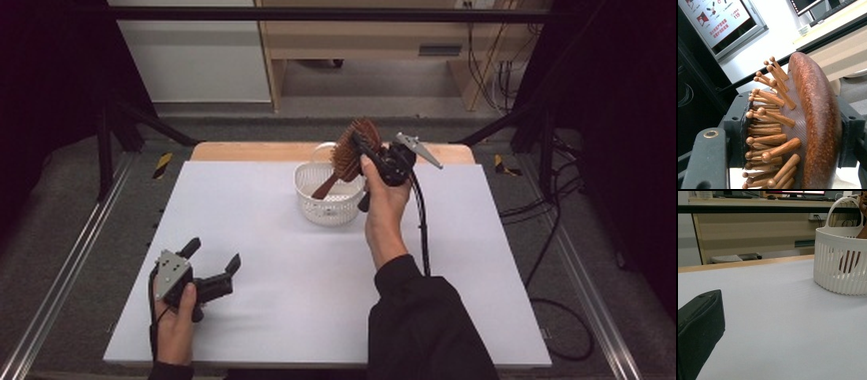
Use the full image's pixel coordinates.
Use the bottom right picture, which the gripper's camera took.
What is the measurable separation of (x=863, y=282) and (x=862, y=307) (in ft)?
0.14

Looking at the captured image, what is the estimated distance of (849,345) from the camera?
0.19 m

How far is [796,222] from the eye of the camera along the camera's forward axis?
4.865 feet

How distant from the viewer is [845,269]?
273 mm

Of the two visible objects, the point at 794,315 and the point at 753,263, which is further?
the point at 753,263

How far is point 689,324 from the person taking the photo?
6.4 centimetres

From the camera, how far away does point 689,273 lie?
0.38m

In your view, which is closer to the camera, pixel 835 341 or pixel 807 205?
pixel 835 341

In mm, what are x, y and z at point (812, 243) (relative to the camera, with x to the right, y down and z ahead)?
(393, -406, 1621)

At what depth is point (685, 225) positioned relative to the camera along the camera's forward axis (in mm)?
1218

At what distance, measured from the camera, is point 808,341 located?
0.663 feet

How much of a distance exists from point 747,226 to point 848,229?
113.1 centimetres

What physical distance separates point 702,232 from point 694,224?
7.7cm

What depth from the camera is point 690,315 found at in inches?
2.64

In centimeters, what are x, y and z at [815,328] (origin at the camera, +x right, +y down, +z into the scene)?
(5.7, 5.7, 22.2)

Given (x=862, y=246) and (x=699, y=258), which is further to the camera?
(x=699, y=258)

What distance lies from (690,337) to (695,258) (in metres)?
1.40
